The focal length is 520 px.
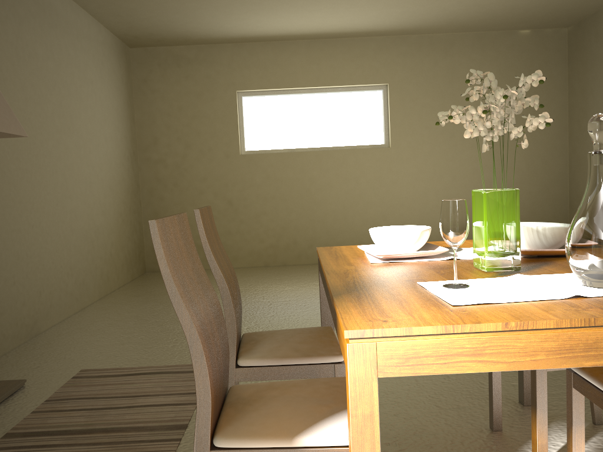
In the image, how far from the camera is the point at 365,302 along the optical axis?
127cm

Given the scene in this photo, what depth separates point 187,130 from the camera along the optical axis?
697 cm

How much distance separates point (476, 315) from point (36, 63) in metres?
4.39

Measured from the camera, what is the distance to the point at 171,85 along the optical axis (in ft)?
22.7

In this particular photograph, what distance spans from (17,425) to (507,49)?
6.88 m

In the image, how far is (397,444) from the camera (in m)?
2.15

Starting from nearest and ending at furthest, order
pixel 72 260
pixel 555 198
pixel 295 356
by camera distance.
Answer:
pixel 295 356 → pixel 72 260 → pixel 555 198

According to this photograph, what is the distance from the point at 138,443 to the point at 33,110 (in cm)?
310

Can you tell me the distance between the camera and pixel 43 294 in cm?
425

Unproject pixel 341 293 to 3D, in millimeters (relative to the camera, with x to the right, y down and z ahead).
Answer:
(105, 180, 1384)

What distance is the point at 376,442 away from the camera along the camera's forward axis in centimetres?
106

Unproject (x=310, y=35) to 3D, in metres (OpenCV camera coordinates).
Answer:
(0.11, -2.45, 6.71)

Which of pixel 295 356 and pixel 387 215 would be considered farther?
pixel 387 215

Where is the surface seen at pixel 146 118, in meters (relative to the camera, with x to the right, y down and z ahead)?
(-2.06, -1.44, 6.96)

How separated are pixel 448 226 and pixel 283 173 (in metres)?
5.76

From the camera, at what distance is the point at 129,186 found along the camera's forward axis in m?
6.59

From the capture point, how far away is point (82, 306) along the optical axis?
4998 millimetres

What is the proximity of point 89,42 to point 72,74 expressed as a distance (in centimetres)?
68

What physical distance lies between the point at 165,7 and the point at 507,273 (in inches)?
197

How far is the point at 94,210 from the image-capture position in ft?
17.7

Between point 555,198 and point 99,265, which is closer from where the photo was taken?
point 99,265

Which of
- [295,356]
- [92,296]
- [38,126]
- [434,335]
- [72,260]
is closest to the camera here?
[434,335]

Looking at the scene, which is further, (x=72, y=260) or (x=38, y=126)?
(x=72, y=260)
